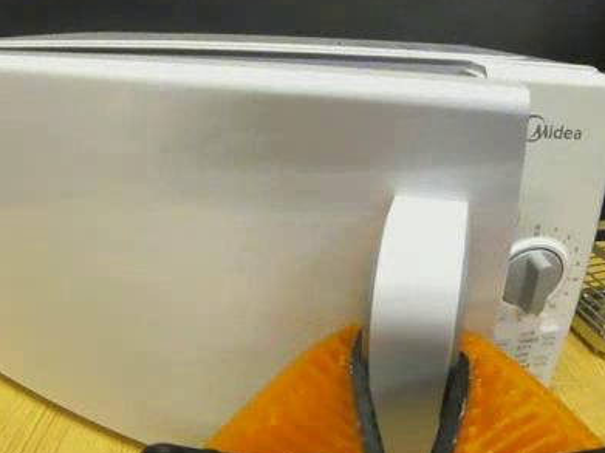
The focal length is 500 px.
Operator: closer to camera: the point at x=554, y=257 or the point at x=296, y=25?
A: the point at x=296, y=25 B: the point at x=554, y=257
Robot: B
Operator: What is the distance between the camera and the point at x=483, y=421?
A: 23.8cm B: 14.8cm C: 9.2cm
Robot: C
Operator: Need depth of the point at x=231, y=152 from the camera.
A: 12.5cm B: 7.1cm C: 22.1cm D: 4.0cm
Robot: A
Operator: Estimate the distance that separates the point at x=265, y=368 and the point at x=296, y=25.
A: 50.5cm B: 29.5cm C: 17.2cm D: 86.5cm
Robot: A
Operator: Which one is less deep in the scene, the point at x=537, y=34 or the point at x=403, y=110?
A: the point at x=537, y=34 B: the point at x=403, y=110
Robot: B
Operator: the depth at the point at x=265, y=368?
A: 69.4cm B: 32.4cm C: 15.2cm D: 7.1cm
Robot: C
